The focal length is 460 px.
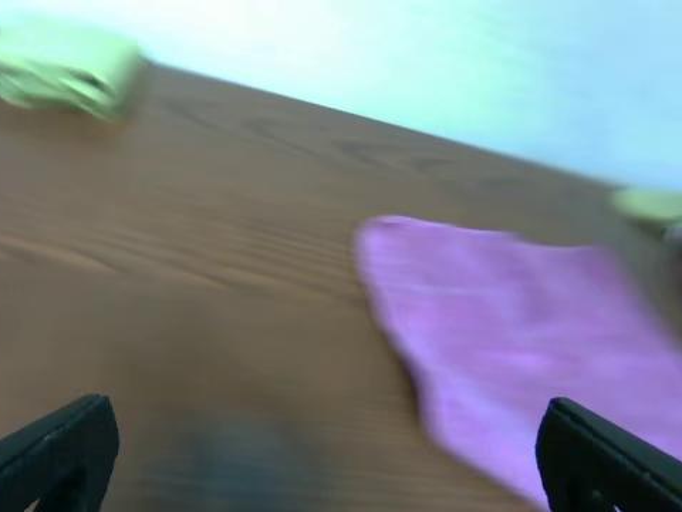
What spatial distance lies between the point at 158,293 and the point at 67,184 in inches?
4.98

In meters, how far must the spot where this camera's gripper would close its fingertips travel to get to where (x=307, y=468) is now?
0.167

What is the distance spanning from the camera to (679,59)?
0.659 metres

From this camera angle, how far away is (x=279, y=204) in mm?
408

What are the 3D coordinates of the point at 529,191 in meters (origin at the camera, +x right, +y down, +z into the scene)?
(0.246, -0.085, 0.613)

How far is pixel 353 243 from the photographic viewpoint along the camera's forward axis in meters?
0.401

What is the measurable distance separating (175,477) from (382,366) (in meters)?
0.147

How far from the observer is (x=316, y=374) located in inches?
11.33

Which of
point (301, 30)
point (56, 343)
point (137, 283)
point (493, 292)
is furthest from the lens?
point (301, 30)

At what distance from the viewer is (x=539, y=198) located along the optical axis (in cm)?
60.8

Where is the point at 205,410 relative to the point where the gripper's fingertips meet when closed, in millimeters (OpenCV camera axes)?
(-69, 49, 151)

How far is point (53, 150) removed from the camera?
0.361 metres

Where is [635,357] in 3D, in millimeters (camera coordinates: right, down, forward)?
(261, 90, 416)

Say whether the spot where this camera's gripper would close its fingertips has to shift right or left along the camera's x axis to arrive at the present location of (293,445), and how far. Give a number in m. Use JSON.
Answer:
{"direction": "left", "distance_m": 0.021}

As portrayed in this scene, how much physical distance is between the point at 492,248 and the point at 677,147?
502mm

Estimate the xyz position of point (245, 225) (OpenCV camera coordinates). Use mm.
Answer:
(-78, -25, 372)

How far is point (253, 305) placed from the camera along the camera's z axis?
0.312 m

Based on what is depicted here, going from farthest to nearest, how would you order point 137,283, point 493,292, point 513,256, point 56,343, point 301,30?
point 301,30 → point 513,256 → point 493,292 → point 137,283 → point 56,343

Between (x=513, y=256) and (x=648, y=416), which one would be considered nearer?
(x=648, y=416)

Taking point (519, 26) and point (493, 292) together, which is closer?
point (493, 292)

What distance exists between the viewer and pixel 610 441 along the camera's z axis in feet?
0.245

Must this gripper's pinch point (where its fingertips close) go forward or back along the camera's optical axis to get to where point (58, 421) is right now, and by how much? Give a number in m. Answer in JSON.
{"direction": "back", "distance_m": 0.018}

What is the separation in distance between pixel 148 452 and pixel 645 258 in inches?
23.66

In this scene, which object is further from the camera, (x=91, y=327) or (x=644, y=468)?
(x=91, y=327)

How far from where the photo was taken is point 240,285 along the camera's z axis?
32.2 cm

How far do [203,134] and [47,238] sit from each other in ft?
0.659

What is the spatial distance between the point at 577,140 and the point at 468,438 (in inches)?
23.33
